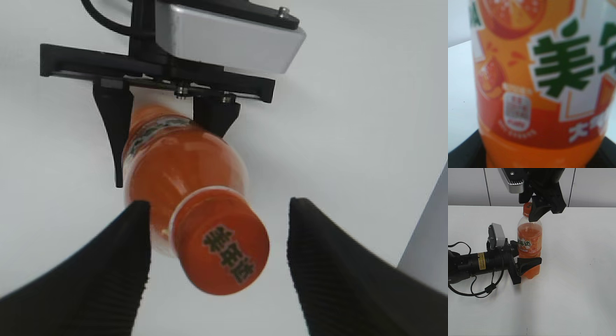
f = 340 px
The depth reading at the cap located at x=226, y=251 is 4 inches.
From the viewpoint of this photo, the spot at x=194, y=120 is 11 inches away.
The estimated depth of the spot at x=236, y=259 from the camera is 4 inches.
